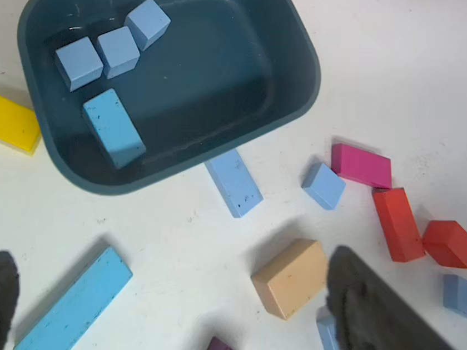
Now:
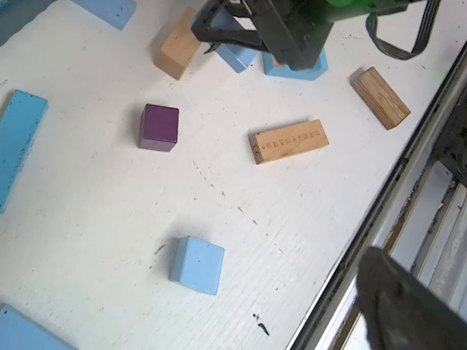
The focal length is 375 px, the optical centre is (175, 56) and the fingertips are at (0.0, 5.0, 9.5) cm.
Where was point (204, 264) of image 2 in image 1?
out of view
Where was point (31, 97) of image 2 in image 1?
[120, 262]
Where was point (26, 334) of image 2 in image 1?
out of view
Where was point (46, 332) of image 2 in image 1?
out of view
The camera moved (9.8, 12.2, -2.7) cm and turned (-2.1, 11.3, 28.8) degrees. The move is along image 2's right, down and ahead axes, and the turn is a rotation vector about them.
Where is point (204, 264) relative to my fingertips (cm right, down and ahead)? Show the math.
Same point in image 1: out of view, so can't triangulate
Depth by eye ≈ 27.4 cm
Right of the camera ≈ 2.1 cm
Down from the camera ≈ 14.3 cm
Offset = (right, down, depth) − fingertips = (2.1, 14.3, 27.4) − (0.0, 5.0, 9.5) = (2.1, 9.3, 17.9) cm
If I closed now, would that point be between the fingertips? no
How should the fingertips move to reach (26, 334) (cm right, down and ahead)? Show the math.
Same point in image 1: out of view, so can't triangulate
Depth by eye ≈ 24.4 cm
Right of the camera ≈ -9.6 cm
Down from the camera ≈ 17.0 cm
Offset = (right, down, depth) − fingertips = (-9.6, 17.0, 24.4) − (0.0, 5.0, 9.5) = (-9.6, 12.0, 14.9) cm
If I closed now, would that point be between the fingertips? no
